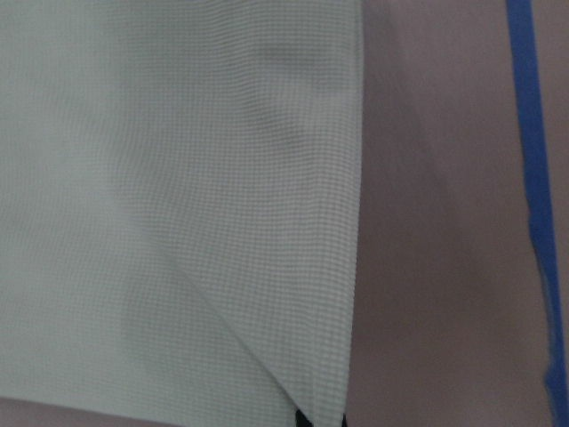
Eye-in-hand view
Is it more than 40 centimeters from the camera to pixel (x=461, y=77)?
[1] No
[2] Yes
1
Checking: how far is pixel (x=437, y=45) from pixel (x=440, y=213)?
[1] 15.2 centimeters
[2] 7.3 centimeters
2
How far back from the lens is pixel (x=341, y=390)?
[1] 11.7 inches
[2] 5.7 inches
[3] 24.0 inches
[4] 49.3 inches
2
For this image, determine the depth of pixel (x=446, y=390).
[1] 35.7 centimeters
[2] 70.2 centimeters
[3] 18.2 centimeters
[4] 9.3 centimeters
3
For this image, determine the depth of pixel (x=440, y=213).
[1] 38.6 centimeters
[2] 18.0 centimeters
2
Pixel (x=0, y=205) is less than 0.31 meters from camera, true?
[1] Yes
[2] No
1
